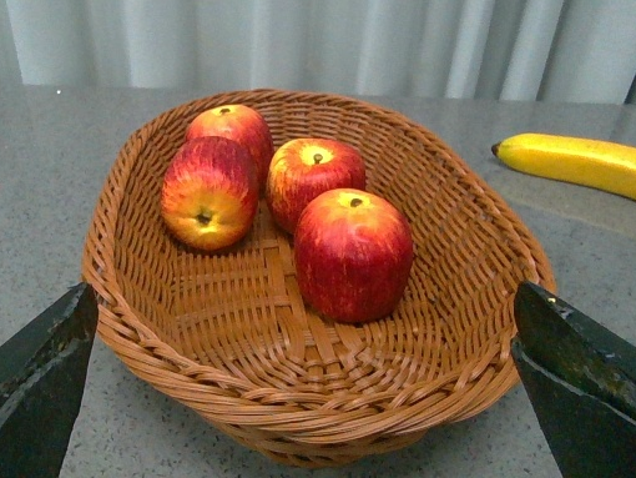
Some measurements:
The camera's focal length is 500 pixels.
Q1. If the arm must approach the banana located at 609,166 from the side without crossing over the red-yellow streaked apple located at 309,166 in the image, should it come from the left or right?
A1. right

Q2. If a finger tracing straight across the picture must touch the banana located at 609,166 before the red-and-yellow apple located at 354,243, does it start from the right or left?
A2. right

